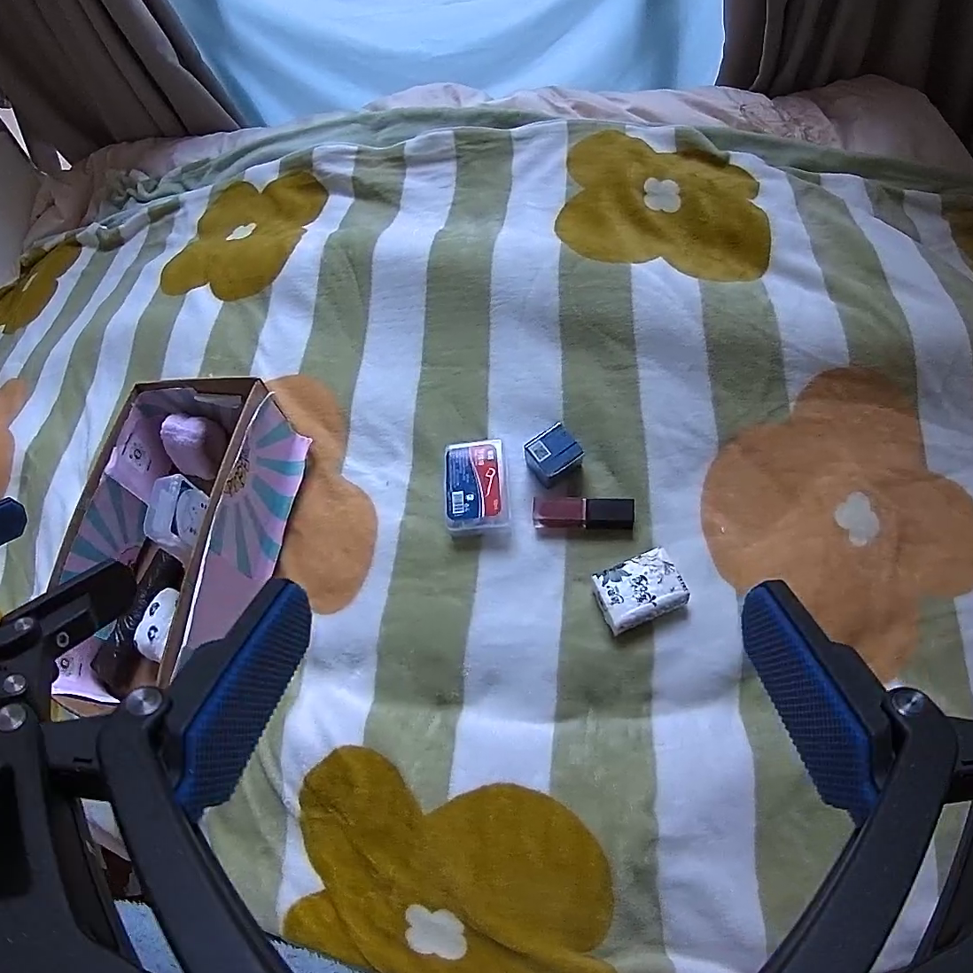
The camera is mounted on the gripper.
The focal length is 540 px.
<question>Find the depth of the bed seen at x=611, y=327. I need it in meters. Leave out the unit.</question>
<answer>0.484</answer>
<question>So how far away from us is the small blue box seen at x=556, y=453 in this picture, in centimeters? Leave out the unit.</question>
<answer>43.0</answer>
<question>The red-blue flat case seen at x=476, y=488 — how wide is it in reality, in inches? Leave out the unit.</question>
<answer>2.0</answer>
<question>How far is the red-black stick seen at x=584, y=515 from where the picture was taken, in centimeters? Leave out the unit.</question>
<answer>41.8</answer>
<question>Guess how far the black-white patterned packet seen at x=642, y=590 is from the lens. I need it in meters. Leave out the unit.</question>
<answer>0.371</answer>
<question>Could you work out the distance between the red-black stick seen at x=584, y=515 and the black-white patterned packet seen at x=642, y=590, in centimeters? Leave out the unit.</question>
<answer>7.8</answer>
